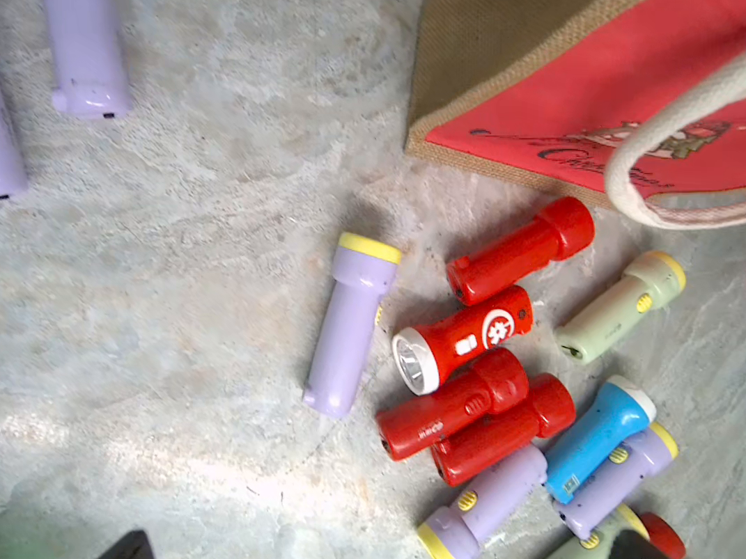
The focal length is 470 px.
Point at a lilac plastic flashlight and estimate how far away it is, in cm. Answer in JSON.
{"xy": [460, 526], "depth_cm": 37.1}
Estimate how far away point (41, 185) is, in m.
0.290
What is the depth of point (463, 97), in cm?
28.4
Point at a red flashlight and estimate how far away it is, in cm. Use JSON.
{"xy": [562, 230], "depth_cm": 38.2}
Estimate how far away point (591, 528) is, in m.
0.421
